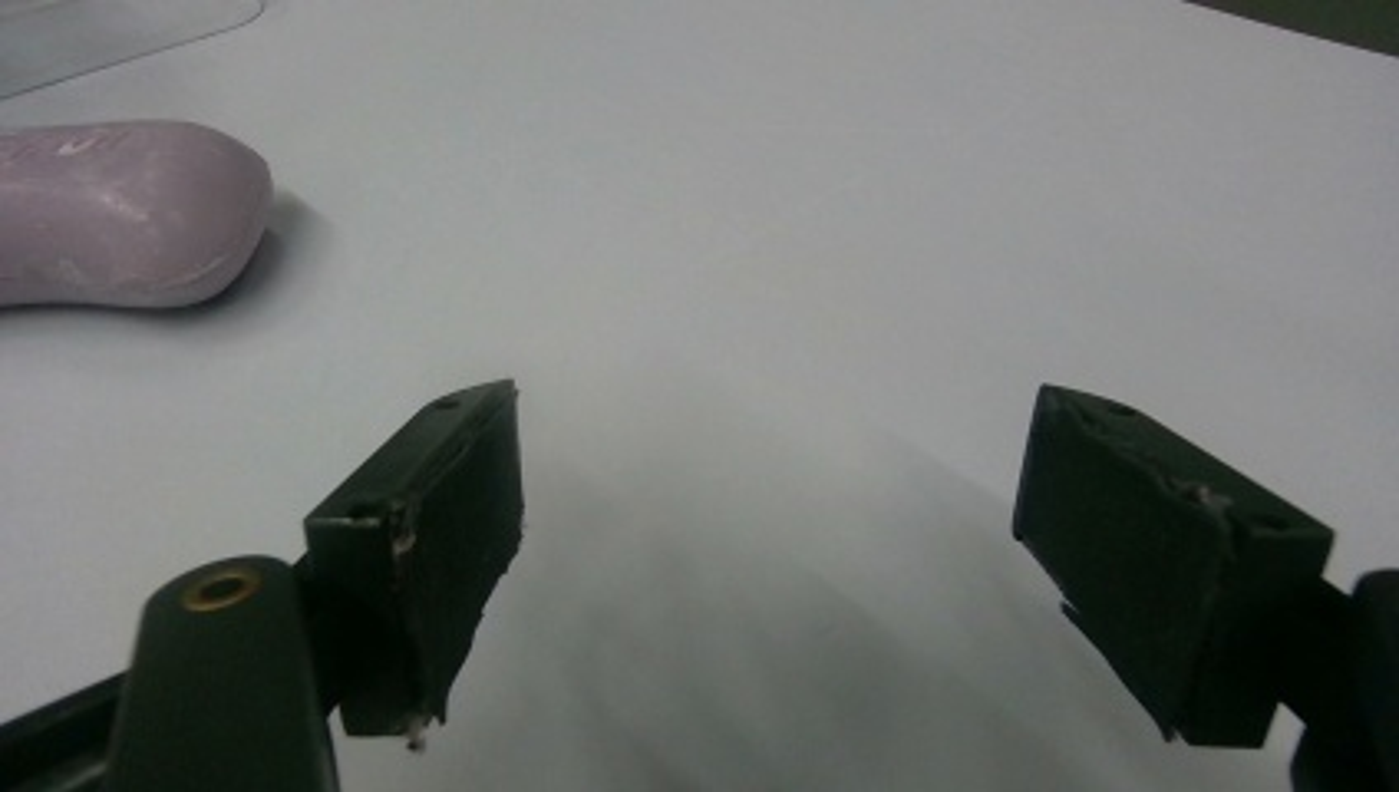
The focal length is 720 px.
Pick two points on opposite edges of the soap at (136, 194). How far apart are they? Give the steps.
Real size ≈ 4.1 cm
Opposite edges: (136, 120), (136, 308)
Apparent size = 308 − 120 = 188 px
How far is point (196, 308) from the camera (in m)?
0.164
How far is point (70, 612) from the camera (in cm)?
11.7
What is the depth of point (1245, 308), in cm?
18.4
